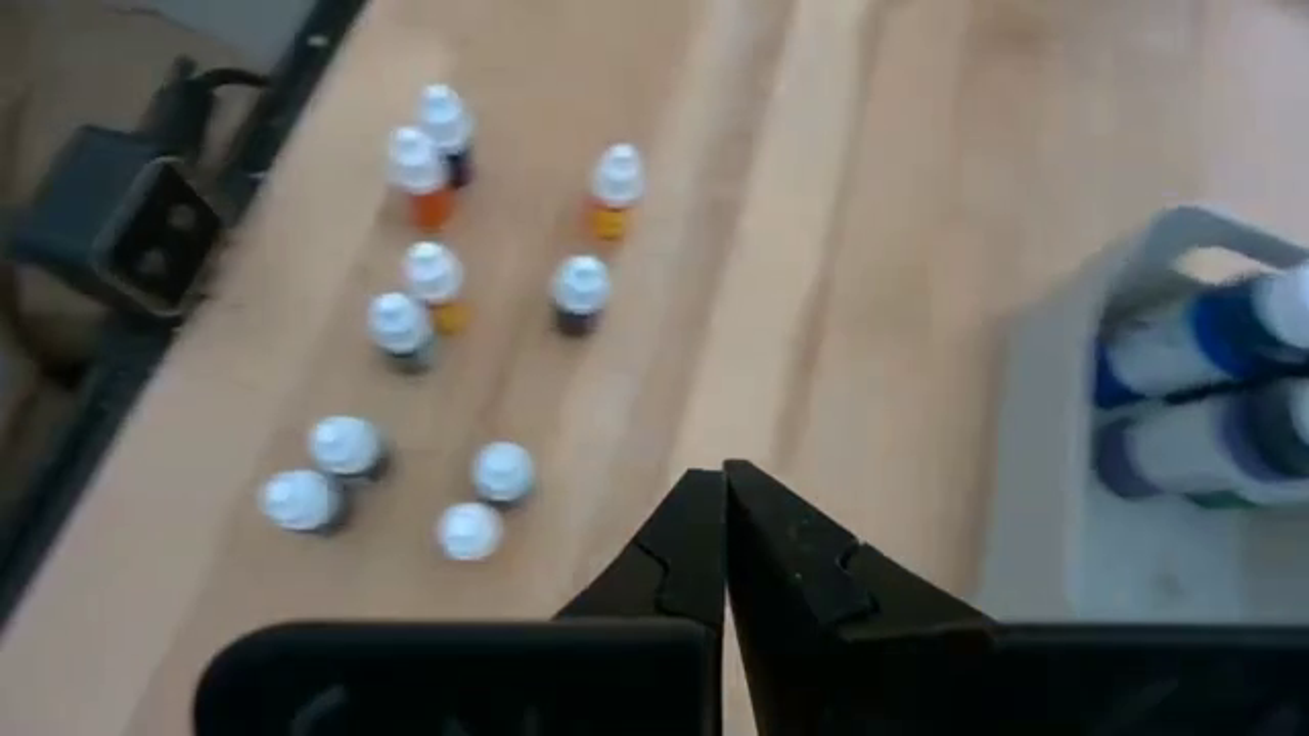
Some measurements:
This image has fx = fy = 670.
> Which appears later when sweeping across the photo from right to left, the white cap at pixel (471, 528) or the bottle at pixel (1224, 338)?
the white cap
> If fog creeps into the image from the top edge, which of the bottle at pixel (1224, 338) or the white cap at pixel (471, 528) is swallowed first?
the bottle
> To crop this photo so the bottle at pixel (1224, 338) stays in but the white cap at pixel (471, 528) is cut off, which side should I trim from, left or right?
left
